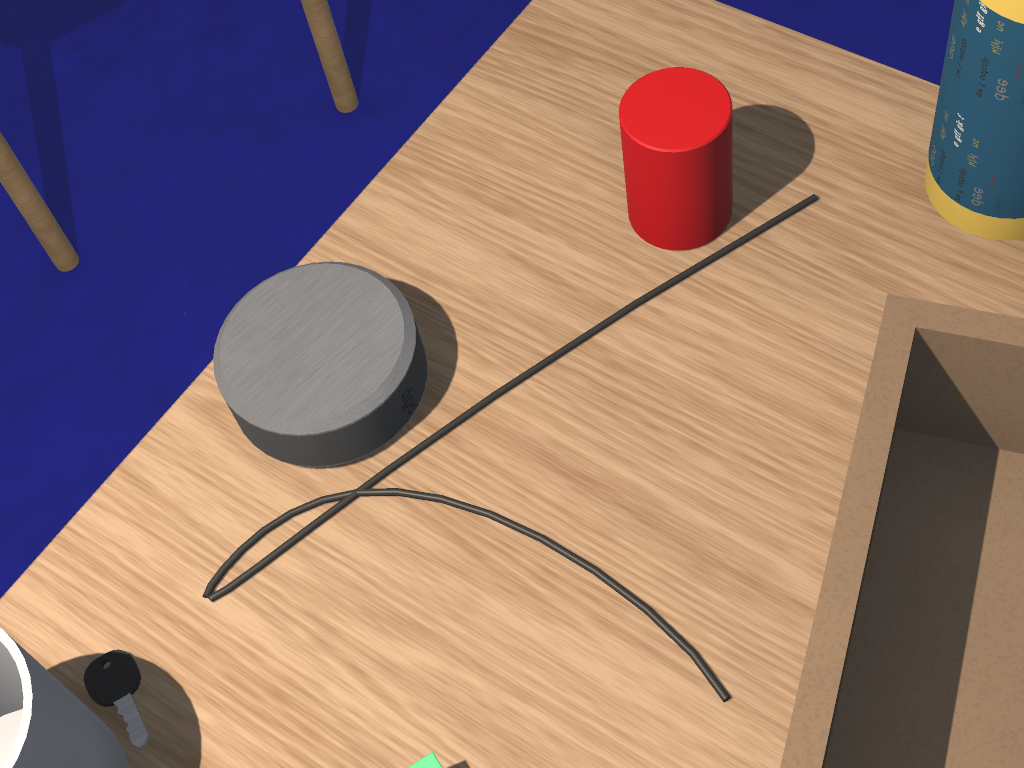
[request] need distance the key at column 118, row 690 to the can at column 321, row 364
[reply] About 14.9cm
[request] what is distance between the spot at column 931, row 62 and the spot at column 316, row 401
[reply] About 130.0cm
[request] What's the distance from my viewpoint to the spot at column 316, row 401?
[reply] About 58.2cm
[request] Depth-wise, the key at column 118, row 690 or the spot at column 931, row 62: which comes first?
[reply] The key at column 118, row 690
